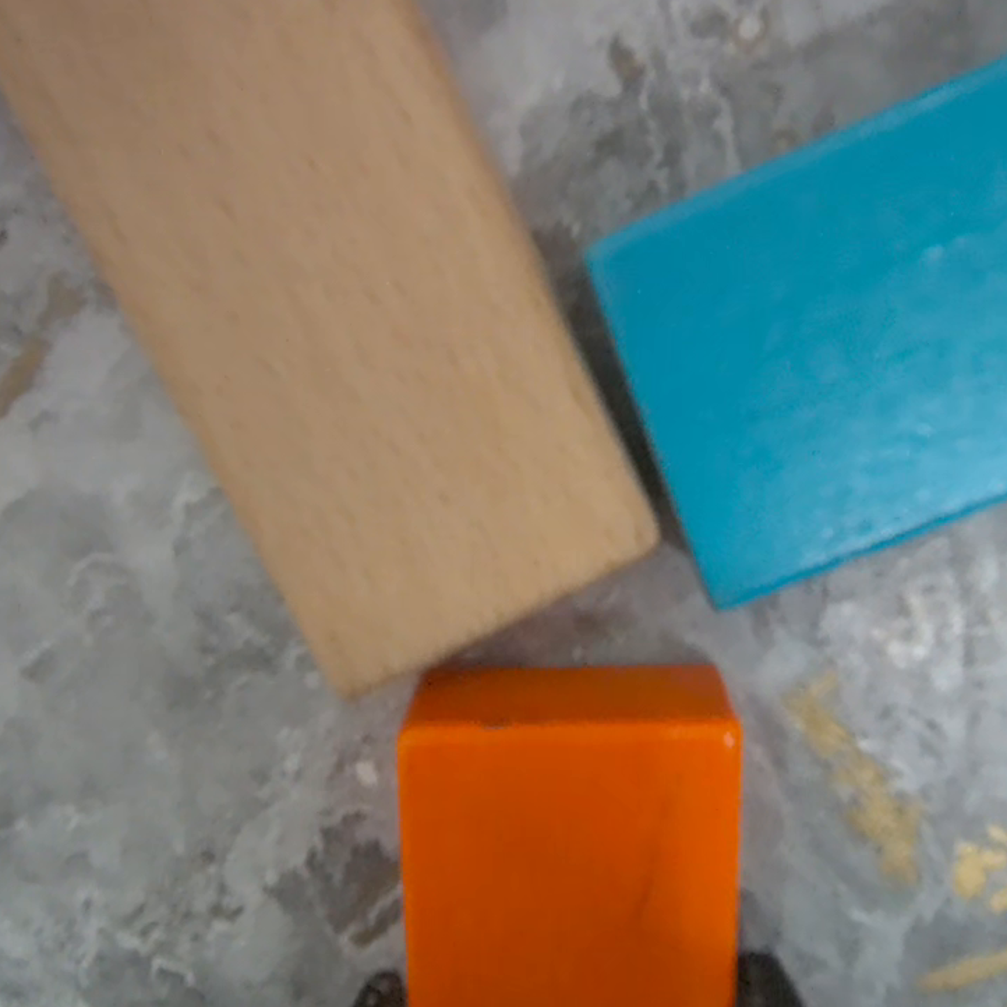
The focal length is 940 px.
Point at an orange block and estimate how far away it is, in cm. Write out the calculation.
Location: (569, 778)
Endpoints: (406, 976), (734, 976)
Span in the image = 734 - 406 = 328 px
Physical span: about 2.8 cm
Distance from the camera = focal length * physical span / span in the image = 940 * 2.8 / 328 = 8.0 cm
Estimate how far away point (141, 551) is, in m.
0.088
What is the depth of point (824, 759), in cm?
9.0
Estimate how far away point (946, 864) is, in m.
0.092
